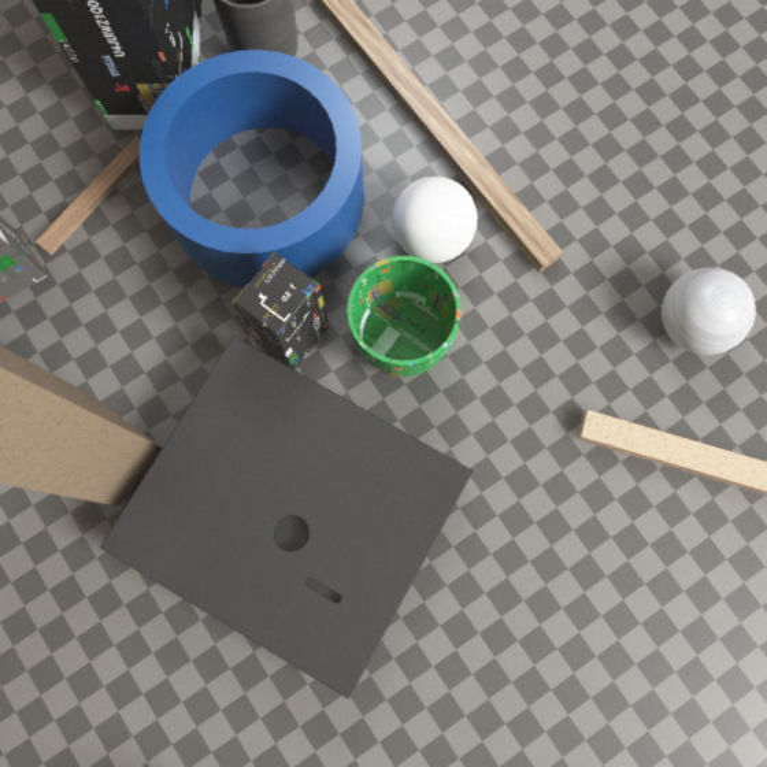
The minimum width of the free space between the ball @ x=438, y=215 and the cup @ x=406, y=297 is 0.01 meters.
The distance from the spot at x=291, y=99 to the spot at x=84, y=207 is 0.12 meters.
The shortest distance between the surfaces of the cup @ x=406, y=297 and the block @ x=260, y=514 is 0.02 meters.
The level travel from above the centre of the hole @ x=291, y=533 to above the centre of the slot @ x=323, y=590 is 0.03 meters.
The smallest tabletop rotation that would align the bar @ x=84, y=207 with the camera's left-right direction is 51°.
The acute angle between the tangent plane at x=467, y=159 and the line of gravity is 89°.
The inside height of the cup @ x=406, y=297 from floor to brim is 0.04 meters.
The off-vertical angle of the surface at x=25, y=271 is 0°.
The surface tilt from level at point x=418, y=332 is 0°.
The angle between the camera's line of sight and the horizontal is 78°.
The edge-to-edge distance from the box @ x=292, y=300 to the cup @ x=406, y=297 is 0.01 meters.
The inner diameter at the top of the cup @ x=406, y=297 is 0.05 meters.
